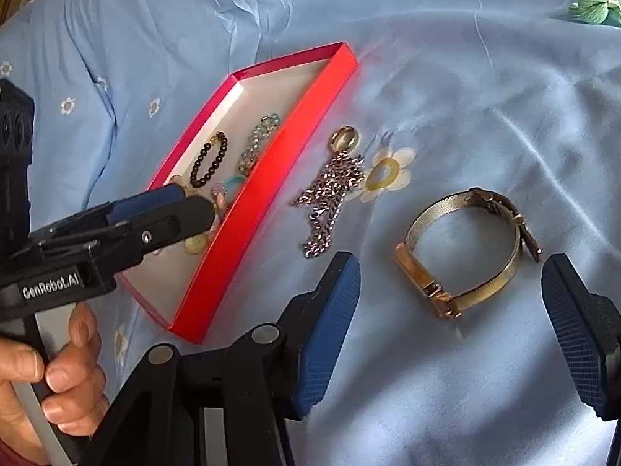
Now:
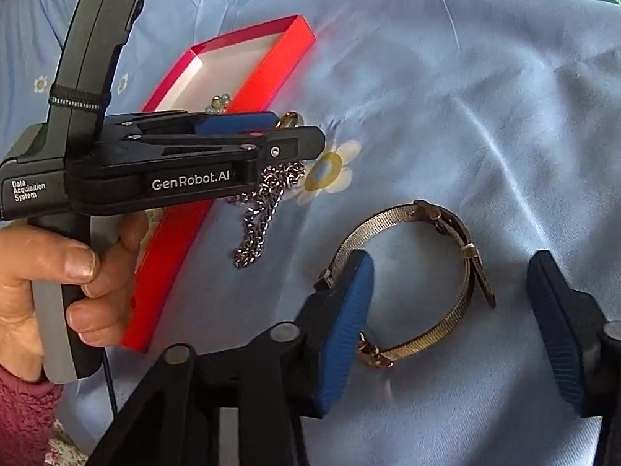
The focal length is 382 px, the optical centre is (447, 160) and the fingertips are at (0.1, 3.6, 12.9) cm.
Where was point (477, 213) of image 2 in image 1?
[521, 196]
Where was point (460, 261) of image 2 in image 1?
[510, 230]
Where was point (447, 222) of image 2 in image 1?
[498, 202]
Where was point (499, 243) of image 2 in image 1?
[540, 217]
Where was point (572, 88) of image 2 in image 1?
[590, 98]
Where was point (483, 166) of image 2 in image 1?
[523, 161]
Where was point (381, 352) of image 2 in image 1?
[451, 301]
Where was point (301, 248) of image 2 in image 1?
[370, 236]
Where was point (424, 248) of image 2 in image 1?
[478, 224]
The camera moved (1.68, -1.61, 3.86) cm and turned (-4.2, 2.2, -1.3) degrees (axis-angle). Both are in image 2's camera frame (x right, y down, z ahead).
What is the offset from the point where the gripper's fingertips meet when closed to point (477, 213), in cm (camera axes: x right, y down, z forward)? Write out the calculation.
Match in image 1: (521, 196)
Lens distortion: small
With the camera's turn undone = (521, 196) rotated by (4.2, -2.2, 1.3) degrees = (505, 169)
Disparity in y = 169 - 213 = -44 px
Pixels from centre = 169 - 160 = 9 px
Depth = (focal length · move down - pixels from centre · move ahead) / disparity = (382 · (-1.61) - 9 · 3.86) / (-44) = (-615.02 - 34.74) / (-44) = -649.76 / (-44) = 14.8 cm
Right of the camera = (x - centre x) · depth / focal length = (477 - 447) · 14.8 / 382 = 1.2 cm
Down from the camera = (y - centre y) · depth / focal length = (213 - 160) · 14.8 / 382 = 2.1 cm
From the fingertips = (right, down, depth) - fingertips = (1.2, 2.1, 14.8) - (0.1, 3.6, 12.9) = (1.1, -1.5, 1.9) cm
Is that point where the fingertips would close? no
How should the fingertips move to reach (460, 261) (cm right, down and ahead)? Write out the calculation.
Match in image 1: (510, 230)
Lens distortion: small
With the camera's turn undone = (510, 230) rotated by (4.2, -2.2, 1.3) degrees = (493, 202)
Disparity in y = 202 - 261 = -59 px
Pixels from centre = 202 - 160 = 42 px
Depth = (focal length · move down - pixels from centre · move ahead) / disparity = (382 · (-1.61) - 42 · 3.86) / (-59) = (-615.02 - 162.12) / (-59) = -777.14 / (-59) = 13.2 cm
Right of the camera = (x - centre x) · depth / focal length = (460 - 447) · 13.2 / 382 = 0.4 cm
Down from the camera = (y - centre y) · depth / focal length = (261 - 160) · 13.2 / 382 = 3.5 cm
From the fingertips = (right, down, depth) - fingertips = (0.4, 3.5, 13.2) - (0.1, 3.6, 12.9) = (0.3, -0.1, 0.3) cm
Is that point where the fingertips would close? yes
